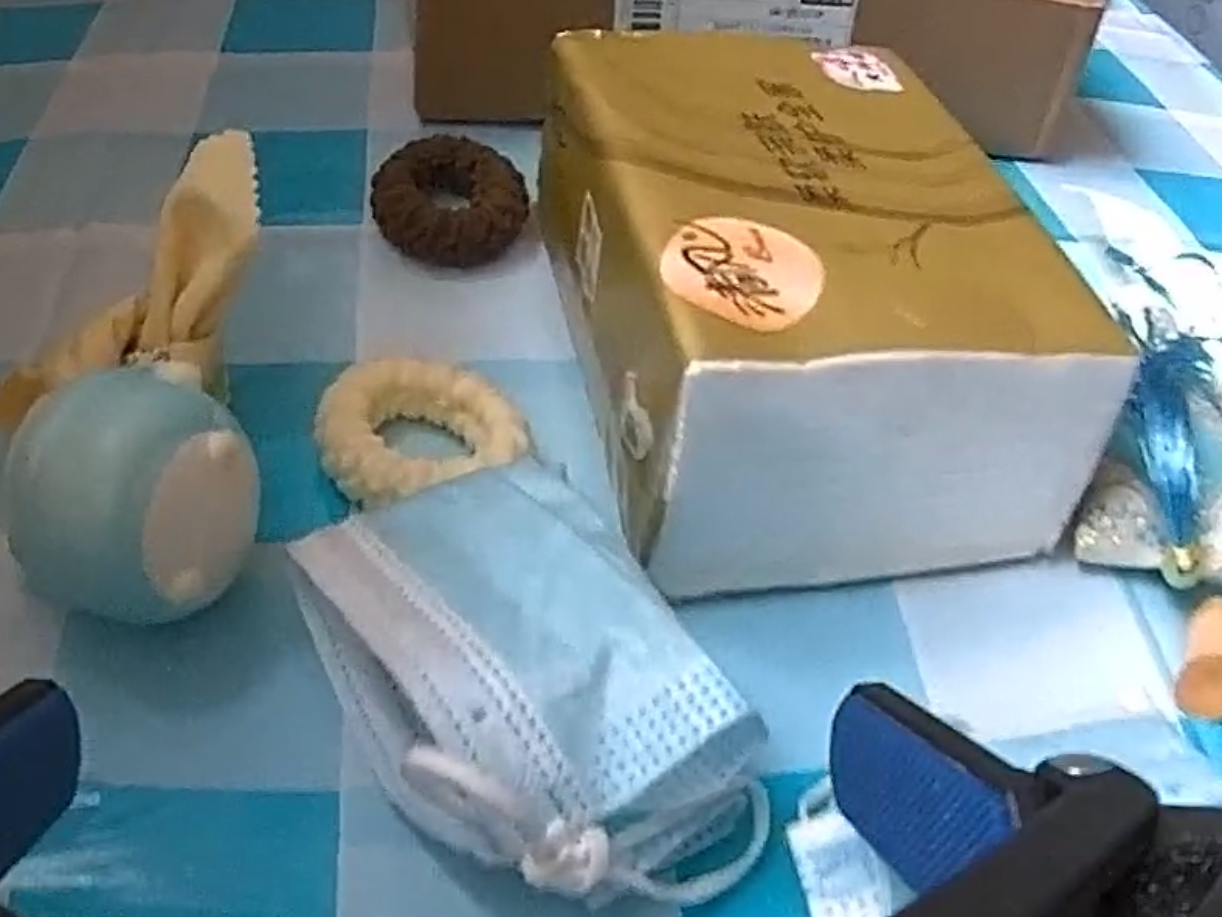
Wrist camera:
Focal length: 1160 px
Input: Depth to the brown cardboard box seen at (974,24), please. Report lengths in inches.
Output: 12.8 in
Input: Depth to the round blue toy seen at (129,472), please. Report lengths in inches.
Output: 7.4 in
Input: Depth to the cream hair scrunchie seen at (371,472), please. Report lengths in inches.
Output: 9.2 in
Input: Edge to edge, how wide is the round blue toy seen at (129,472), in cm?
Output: 4.5 cm
